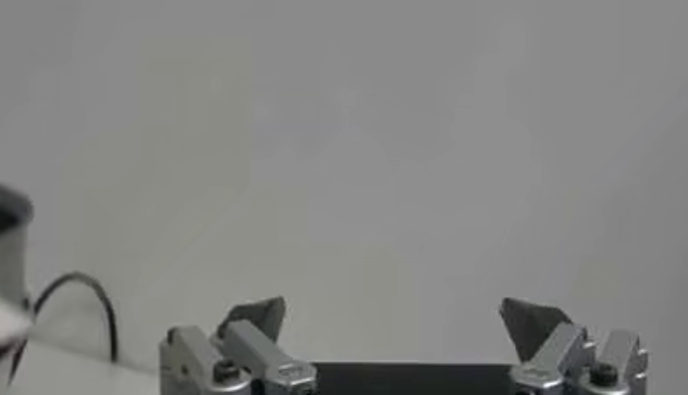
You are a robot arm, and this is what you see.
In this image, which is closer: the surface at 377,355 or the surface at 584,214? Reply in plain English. Of the surface at 377,355 and the surface at 584,214, nearest the camera position is the surface at 584,214.
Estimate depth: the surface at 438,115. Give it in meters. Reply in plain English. From the lens, the surface at 438,115 is about 0.473 m away.
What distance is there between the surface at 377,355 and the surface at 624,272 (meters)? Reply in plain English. The straight-line distance between the surface at 377,355 and the surface at 624,272 is 0.226 m.
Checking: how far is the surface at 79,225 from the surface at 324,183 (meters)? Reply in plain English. The surface at 79,225 and the surface at 324,183 sit about 0.291 m from each other.
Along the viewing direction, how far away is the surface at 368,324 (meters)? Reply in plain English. The range from the camera to the surface at 368,324 is 0.526 m.
